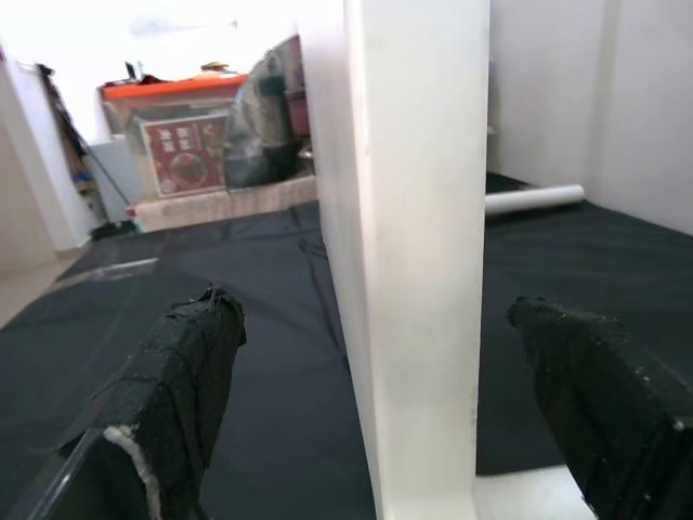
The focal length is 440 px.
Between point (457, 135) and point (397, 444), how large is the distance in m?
0.107

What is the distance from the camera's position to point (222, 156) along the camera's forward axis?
1124 mm

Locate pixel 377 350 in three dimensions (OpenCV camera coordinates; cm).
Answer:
(0.9, 2.9, 14.0)

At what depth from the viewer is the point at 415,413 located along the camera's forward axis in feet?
0.491

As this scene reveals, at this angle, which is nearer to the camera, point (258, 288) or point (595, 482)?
point (595, 482)

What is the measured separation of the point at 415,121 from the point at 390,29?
2.3 cm

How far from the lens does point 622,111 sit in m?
0.623

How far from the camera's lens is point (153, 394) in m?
0.063

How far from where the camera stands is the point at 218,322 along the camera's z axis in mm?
88

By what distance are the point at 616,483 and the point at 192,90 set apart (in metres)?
1.171

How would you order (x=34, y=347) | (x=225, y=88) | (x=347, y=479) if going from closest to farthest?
(x=347, y=479), (x=34, y=347), (x=225, y=88)

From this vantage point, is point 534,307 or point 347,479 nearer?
point 534,307

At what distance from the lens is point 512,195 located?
0.683m

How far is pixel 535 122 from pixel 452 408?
76.5 cm

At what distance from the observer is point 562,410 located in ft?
0.277

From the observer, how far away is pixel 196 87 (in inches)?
41.90

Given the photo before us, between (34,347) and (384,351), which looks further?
(34,347)

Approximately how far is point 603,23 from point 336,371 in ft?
2.048

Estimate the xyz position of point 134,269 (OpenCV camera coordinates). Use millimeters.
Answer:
(-334, 17, 679)

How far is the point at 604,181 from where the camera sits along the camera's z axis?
0.673m

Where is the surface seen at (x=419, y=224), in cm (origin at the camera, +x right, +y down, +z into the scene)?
(2.0, -0.9, 12.5)

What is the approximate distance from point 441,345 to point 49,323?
22.21 inches

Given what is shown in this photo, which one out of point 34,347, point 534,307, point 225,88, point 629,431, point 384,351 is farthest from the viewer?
point 225,88
